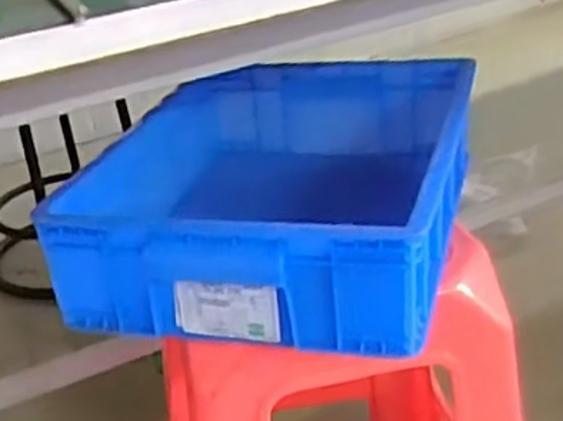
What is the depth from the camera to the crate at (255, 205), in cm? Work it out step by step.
Edge pixels: (35, 208), (458, 205)
True size across the line of sight ≈ 38.9 cm
Apparent size = √((458 - 35)² + (208 - 205)²) = 423 px
Focal length ≈ 870 px
Depth = focal length × true size / apparent size = 870 × 38.9 / 423 = 80.0 cm
